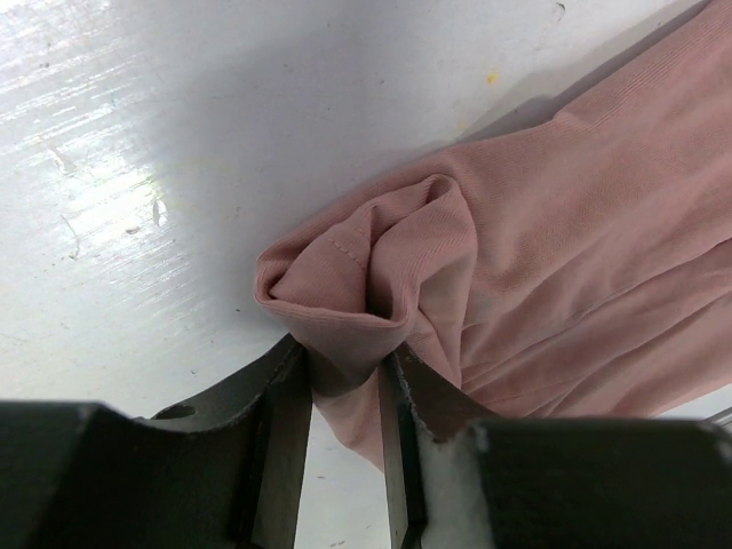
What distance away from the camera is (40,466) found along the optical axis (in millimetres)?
31

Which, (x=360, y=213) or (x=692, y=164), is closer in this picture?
(x=360, y=213)

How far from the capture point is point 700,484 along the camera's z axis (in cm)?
3.1

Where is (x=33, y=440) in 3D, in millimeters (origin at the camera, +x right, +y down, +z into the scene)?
(-24, 12, 32)

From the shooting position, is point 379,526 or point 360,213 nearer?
point 360,213

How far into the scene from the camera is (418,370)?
0.327 ft

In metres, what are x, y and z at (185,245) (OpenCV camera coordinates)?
(-0.048, -0.009, 0.120)

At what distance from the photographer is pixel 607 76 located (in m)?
0.125

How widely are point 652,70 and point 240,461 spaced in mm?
139

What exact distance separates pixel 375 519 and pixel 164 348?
0.623 ft

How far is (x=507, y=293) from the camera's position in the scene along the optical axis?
0.514ft

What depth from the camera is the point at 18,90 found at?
0.089 metres

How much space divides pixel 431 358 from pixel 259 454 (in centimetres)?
9.7

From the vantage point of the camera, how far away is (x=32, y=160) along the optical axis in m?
0.097

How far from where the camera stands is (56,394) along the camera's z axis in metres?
0.139

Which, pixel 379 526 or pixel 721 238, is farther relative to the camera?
pixel 379 526

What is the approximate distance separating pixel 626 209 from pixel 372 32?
4.13 inches

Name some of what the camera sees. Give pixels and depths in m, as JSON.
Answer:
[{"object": "pink t-shirt", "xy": [549, 263], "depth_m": 0.154}]
